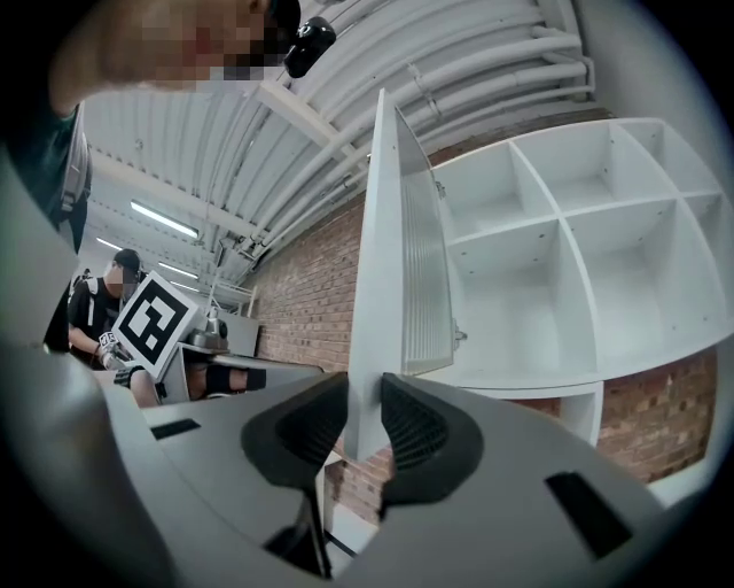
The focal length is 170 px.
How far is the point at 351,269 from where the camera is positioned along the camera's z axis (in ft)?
3.555

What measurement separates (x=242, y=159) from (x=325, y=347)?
77.54 inches

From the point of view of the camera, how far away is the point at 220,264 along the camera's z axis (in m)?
2.968

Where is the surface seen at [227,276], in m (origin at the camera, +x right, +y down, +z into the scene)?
(-3.311, -0.348, 3.399)

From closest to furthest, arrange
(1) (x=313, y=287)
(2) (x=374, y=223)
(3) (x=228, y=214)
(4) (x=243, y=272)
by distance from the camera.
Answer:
1. (2) (x=374, y=223)
2. (1) (x=313, y=287)
3. (3) (x=228, y=214)
4. (4) (x=243, y=272)

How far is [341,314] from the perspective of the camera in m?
1.023

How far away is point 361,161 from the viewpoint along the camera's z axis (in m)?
1.043

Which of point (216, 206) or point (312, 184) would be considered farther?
point (216, 206)

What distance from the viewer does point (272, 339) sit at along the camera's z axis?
1.589 meters

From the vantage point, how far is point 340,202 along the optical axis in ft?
4.729

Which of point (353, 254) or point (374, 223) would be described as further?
point (353, 254)

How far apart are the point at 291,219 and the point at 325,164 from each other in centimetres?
66.7

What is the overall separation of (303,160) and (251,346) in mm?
2022

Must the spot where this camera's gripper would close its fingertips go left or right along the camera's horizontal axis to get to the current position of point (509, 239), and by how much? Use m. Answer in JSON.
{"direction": "right", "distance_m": 0.307}

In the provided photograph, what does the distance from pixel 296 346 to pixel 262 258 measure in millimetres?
2216

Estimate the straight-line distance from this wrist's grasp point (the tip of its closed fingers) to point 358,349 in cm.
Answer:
1.5

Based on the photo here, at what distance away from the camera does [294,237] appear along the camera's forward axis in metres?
2.011

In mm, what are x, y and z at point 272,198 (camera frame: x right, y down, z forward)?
(-1167, -1126, 1792)

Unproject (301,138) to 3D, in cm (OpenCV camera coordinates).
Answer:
(-58.2, -131.4, 114.5)

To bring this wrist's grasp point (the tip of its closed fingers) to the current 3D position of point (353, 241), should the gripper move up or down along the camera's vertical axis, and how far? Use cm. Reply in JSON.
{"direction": "up", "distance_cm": 39.1}

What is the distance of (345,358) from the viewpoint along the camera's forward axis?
896mm

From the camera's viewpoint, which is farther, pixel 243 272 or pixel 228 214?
pixel 243 272

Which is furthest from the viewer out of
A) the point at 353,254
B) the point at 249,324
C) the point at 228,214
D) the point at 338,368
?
the point at 228,214

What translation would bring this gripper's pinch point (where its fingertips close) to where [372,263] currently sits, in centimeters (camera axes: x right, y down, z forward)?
(1.0, -7.3, 1.9)

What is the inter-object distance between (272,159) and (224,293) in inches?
81.23

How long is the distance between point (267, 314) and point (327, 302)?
117.1 cm

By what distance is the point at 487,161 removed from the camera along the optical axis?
35.9 cm
